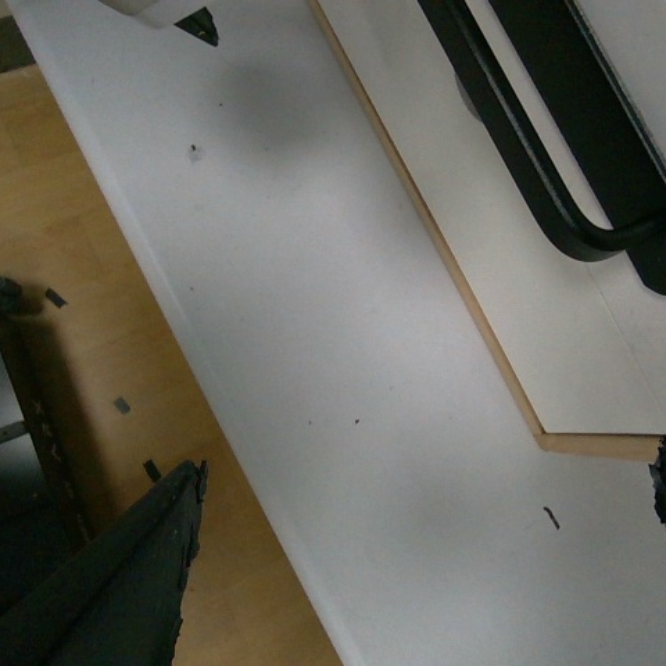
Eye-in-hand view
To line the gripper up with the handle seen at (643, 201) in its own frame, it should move 8 centimetres right and 2 centimetres up.
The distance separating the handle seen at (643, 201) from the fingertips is 13 centimetres.
